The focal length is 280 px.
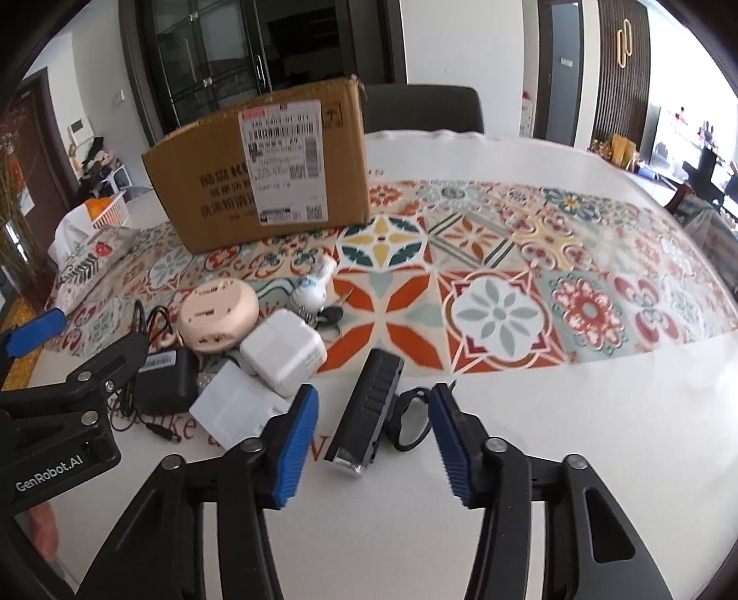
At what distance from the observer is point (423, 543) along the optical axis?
114 millimetres

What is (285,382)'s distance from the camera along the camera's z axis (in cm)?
16.1

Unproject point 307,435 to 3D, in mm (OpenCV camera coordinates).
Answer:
(-24, 44, 98)

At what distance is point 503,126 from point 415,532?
166.2cm

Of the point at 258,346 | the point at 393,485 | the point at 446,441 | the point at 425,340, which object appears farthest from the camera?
the point at 425,340

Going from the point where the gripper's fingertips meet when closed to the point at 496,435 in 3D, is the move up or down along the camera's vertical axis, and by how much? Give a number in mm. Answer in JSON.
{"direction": "down", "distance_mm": 33}

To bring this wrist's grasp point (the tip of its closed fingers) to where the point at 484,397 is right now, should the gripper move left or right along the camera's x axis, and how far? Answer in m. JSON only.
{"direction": "right", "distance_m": 0.069}

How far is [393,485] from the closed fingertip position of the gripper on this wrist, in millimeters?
57

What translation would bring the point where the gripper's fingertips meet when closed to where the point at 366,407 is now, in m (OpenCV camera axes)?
(-0.004, 0.009, 0.011)

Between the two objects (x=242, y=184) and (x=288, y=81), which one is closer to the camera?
(x=242, y=184)

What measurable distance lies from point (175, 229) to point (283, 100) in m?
0.20

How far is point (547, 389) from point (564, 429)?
3.1cm

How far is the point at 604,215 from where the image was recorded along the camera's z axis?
0.960ft

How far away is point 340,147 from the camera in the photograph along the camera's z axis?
21.9cm

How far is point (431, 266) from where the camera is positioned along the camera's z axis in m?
0.24

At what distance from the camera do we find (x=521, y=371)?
0.561ft

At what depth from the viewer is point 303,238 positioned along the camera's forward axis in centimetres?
29.1

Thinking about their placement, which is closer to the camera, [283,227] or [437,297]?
[437,297]

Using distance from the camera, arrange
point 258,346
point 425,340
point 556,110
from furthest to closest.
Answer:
point 556,110 > point 425,340 > point 258,346

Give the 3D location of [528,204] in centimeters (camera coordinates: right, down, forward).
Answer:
(20.2, -14.7, 30.7)

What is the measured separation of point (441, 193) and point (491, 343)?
22.7 cm

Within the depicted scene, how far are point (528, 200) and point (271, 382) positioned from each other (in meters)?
0.36

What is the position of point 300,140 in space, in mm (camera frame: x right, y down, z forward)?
(-63, -157, 210)

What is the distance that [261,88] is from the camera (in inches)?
41.74

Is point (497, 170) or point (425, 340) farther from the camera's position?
point (497, 170)

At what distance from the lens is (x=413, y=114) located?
644mm

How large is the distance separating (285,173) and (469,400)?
246mm
